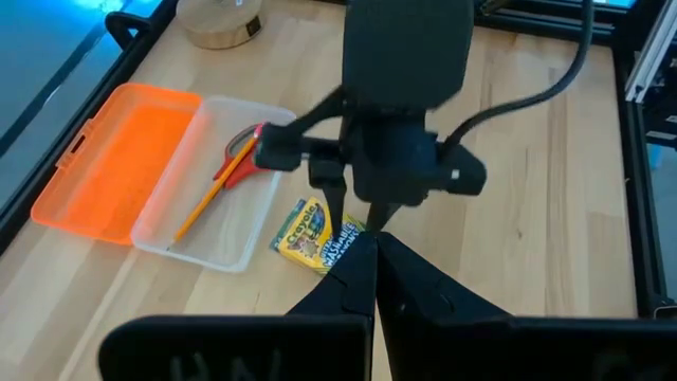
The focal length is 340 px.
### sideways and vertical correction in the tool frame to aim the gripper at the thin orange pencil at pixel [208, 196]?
left by 17.2 centimetres, down by 8.9 centimetres

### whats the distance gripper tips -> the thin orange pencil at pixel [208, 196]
35.1 centimetres

